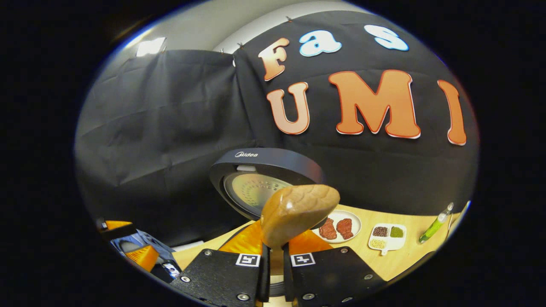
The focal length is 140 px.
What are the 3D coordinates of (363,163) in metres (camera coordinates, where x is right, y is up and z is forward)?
(0.387, -0.037, 0.504)

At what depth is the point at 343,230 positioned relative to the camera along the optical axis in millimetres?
402

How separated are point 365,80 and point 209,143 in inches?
38.47

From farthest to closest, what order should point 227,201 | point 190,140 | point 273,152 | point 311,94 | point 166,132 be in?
point 190,140
point 166,132
point 311,94
point 227,201
point 273,152

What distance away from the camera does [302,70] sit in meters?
0.525

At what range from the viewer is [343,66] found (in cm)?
39.5

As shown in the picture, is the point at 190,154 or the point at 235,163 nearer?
the point at 235,163

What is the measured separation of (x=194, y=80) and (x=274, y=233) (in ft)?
3.529

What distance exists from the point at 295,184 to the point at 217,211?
38.89 inches

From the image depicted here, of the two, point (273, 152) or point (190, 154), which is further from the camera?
point (190, 154)

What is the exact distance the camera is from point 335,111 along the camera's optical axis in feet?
1.693

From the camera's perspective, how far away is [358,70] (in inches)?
14.45

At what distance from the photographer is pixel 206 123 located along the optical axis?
0.817 m

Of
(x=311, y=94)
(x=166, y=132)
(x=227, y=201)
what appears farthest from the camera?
(x=166, y=132)

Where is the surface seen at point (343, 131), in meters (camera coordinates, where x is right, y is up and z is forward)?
(0.291, 0.117, 0.518)

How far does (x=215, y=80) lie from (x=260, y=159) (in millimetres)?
1017

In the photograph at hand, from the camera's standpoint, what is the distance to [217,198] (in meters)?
0.938

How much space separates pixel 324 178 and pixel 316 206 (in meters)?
0.107

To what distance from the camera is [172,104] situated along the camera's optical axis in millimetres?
641

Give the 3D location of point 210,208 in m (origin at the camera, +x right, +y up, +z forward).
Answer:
(-0.472, -0.436, 0.870)

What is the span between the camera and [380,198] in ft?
1.550

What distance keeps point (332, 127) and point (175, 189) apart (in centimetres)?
97.6

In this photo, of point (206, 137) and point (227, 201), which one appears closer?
point (227, 201)
